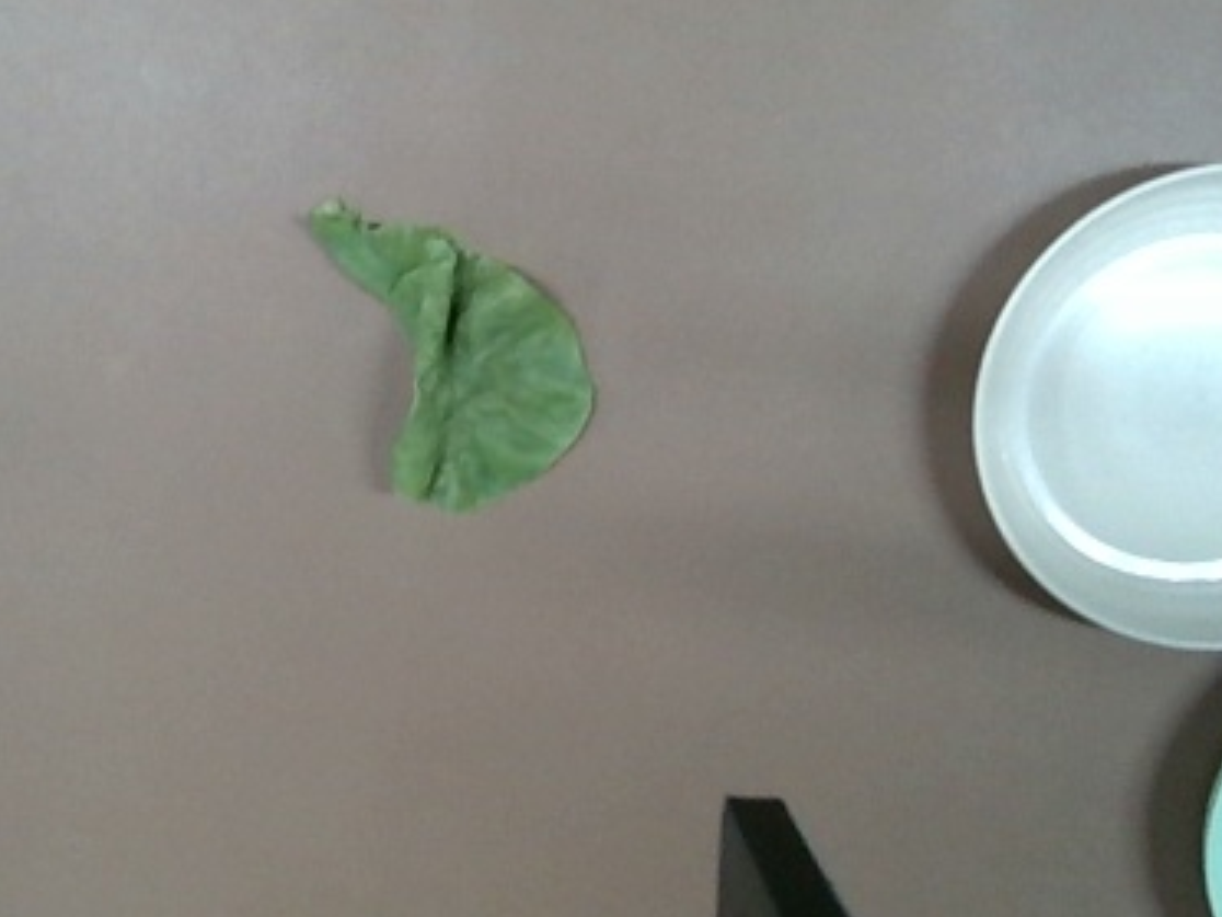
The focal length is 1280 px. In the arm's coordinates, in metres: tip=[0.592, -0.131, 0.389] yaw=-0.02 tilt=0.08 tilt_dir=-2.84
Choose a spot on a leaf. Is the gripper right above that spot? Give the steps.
Leaf: pixel (500, 396)
Going straight down, the gripper lands at: (470, 421)
Gap right in the image ≈ 0.014 m
Gap up in the image ≈ 0.011 m
Image right, in the arm's axes = (cos(yaw), sin(yaw)) = (cos(-0.02), sin(-0.02)) = (1.000, -0.020)
Image up, in the arm's axes = (-sin(yaw), cos(yaw)) = (0.020, 1.000)
Move = gap right * image right + gap up * image up = 0.014 * (1.000, -0.020) + 0.011 * (0.020, 1.000) = (0.014, 0.011) m
Target = tip + move = (0.592, -0.131) + (0.014, 0.011) = (0.606, -0.120) m
Distance to move = sqrt(0.014^2 + 0.011^2) = 0.018 m
Lined up (within 0.02 m)? 0.018 < 0.02, so yes
